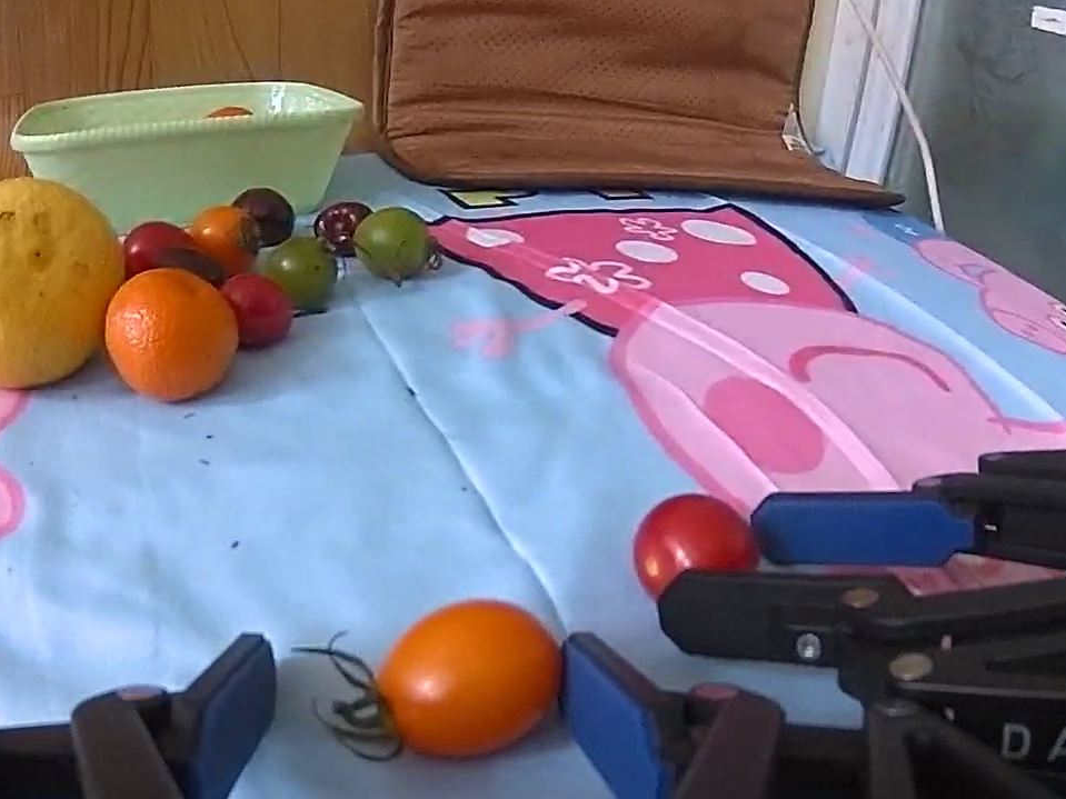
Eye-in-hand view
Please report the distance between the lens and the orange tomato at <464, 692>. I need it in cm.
Around 13.9 centimeters.
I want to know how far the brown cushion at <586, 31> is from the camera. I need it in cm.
54.1 centimeters, roughly.
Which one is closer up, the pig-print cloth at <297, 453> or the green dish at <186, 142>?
Going with the pig-print cloth.
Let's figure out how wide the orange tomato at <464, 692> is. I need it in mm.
Looks like 33 millimeters.
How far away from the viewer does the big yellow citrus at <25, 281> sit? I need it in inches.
Approximately 8.4 inches.
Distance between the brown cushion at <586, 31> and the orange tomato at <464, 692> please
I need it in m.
I get 0.547 meters.
